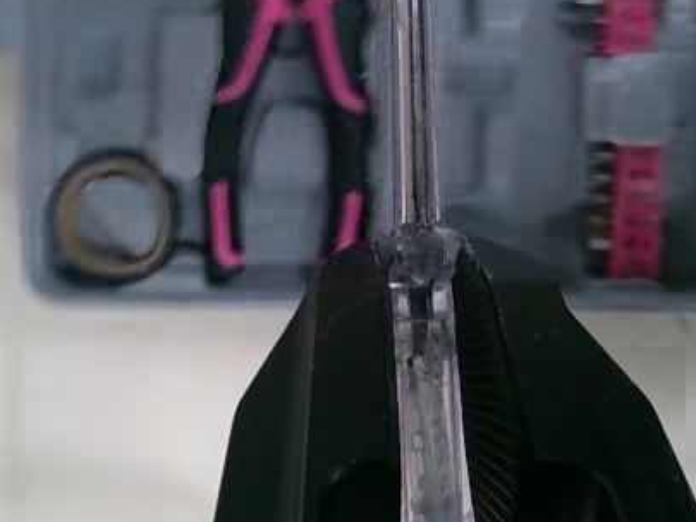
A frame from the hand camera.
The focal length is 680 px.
Question: If I'm looking through this camera, how far away is the point at 217,270? Give it in m. Format: JSON
Answer: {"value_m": 0.236}

Question: Say which is more distant from the camera: the point at 531,297 or the point at 59,57. Format: JSON
Answer: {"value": "point at 59,57"}

Question: Find the distance between the point at 480,203 and the point at 170,121. Give it in m. Format: JSON
Answer: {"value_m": 0.113}

Question: The point at 170,121 — depth? Give it in m. Format: JSON
Answer: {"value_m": 0.231}

Question: If I'm looking through this camera, how far away is the point at 480,203? Give it in m. Format: JSON
Answer: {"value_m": 0.247}

Question: what is distance between the point at 533,176 and the point at 59,57
Give it in m. Format: JSON
Answer: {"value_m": 0.170}

Question: Guess how far the point at 533,176 is from the lens. Give it in m. Format: JSON
Answer: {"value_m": 0.247}

Question: I need to know: is the point at 528,218 over 0.12 m from the camera? Format: JSON
Answer: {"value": true}

